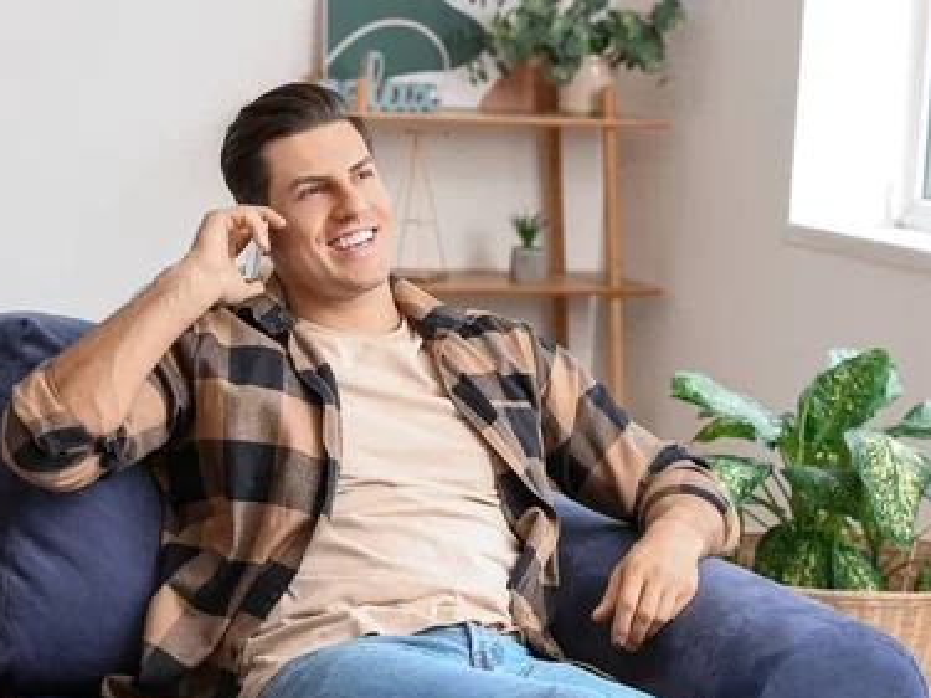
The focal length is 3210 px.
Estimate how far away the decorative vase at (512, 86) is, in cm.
706.1
